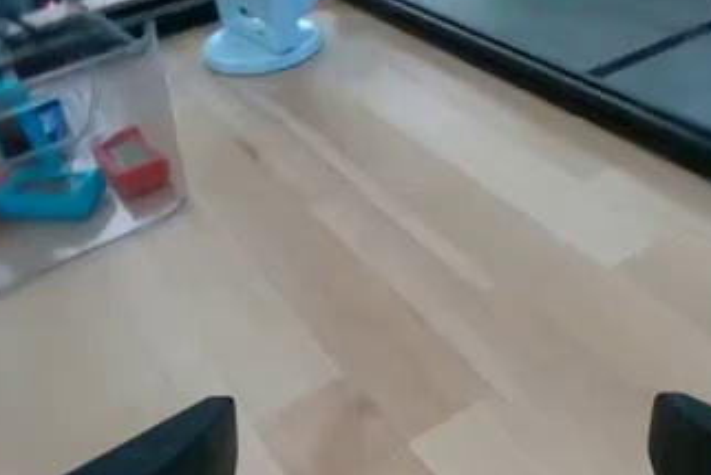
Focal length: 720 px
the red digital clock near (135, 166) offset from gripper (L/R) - Left: 6.4 inches
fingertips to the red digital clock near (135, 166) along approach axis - 13.4 inches
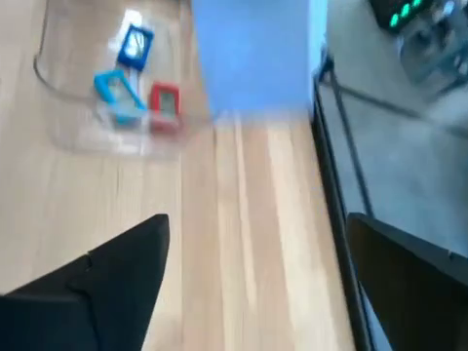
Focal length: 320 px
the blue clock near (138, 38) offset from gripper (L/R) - Left: 5.4 inches
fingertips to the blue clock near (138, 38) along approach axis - 14.4 inches
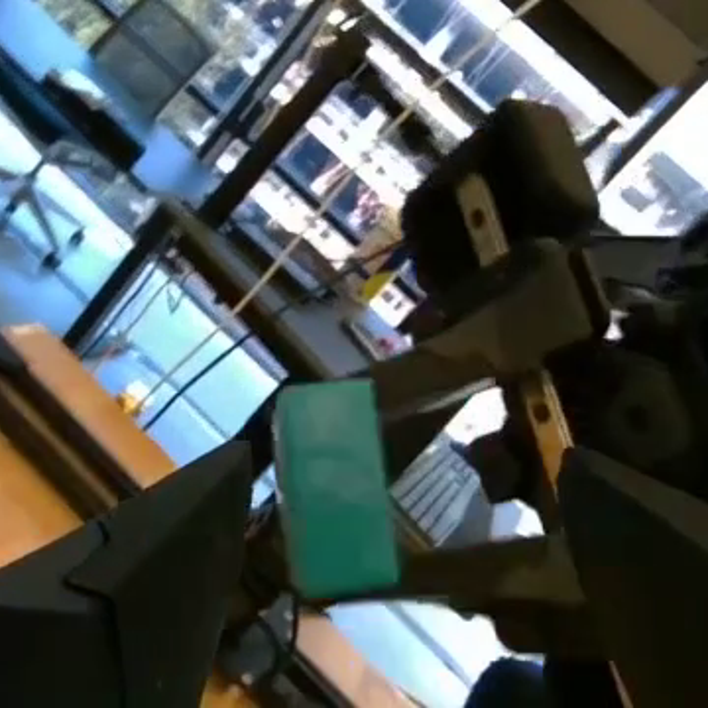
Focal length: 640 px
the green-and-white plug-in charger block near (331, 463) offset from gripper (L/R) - Left: 0.5 inches
